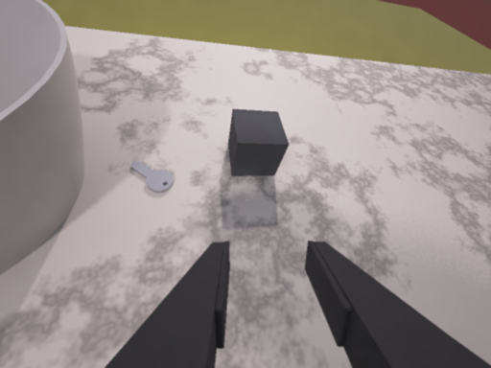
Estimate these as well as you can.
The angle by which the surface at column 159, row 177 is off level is 1 degree.
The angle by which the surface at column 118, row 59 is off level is 0 degrees.
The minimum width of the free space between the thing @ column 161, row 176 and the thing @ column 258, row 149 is 5.0 cm.
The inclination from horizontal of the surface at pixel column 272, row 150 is 90 degrees.
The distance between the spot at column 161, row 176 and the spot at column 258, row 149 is 8.3 cm.
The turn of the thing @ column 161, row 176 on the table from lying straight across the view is 33 degrees.
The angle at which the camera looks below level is 54 degrees.
